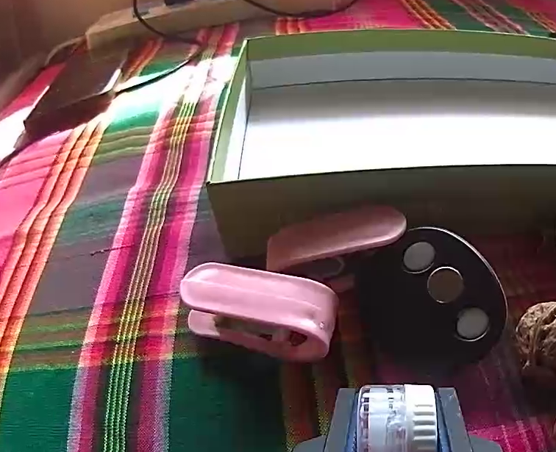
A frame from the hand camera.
Input: i need the depth for point [121, 258]
Options: 38 centimeters | 19 centimeters
Output: 19 centimeters
Input: Seen from the camera, which is farther off, point [79, 358] or point [533, 396]?
Options: point [533, 396] | point [79, 358]
Output: point [79, 358]
Input: Has point [72, 385] got more than 7.2 centimeters of space between it and the camera?
Options: No | Yes
Output: Yes
